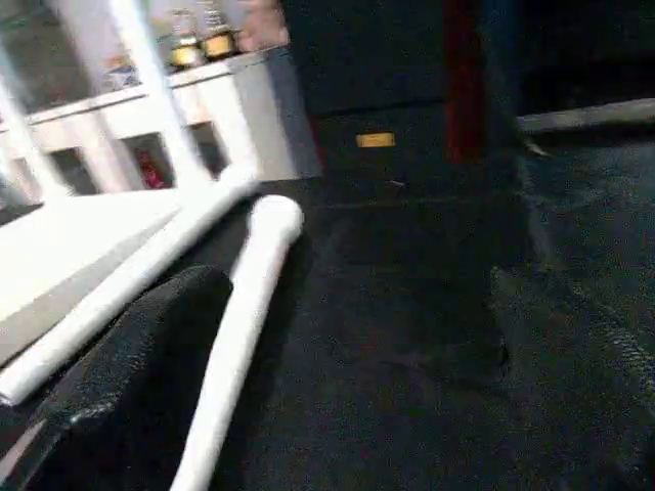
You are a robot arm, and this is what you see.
<question>What's the depth of the spot at pixel <624, 404> in this frame? Round it.</question>
<answer>Approximately 6 centimeters.</answer>
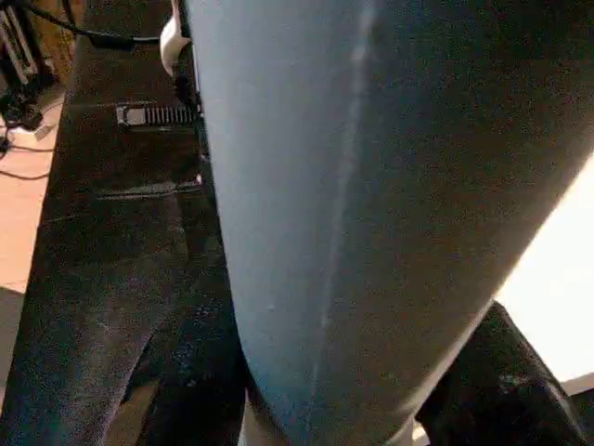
<question>What's the depth of the spot at pixel <529, 405> in this frame? Round it.</question>
<answer>Approximately 6 centimeters.</answer>
